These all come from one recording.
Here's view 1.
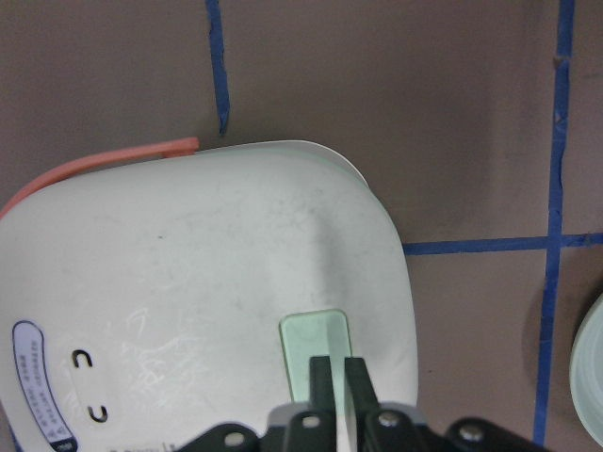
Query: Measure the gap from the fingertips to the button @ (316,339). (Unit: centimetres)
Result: About 1.8 cm
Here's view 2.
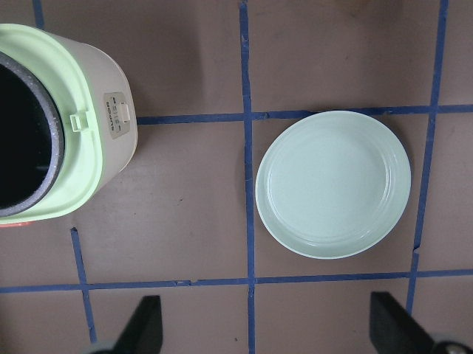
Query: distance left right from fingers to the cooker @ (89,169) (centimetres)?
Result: 13.8 cm left
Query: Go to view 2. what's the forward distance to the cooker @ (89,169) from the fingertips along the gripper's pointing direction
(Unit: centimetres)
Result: About 13.6 cm
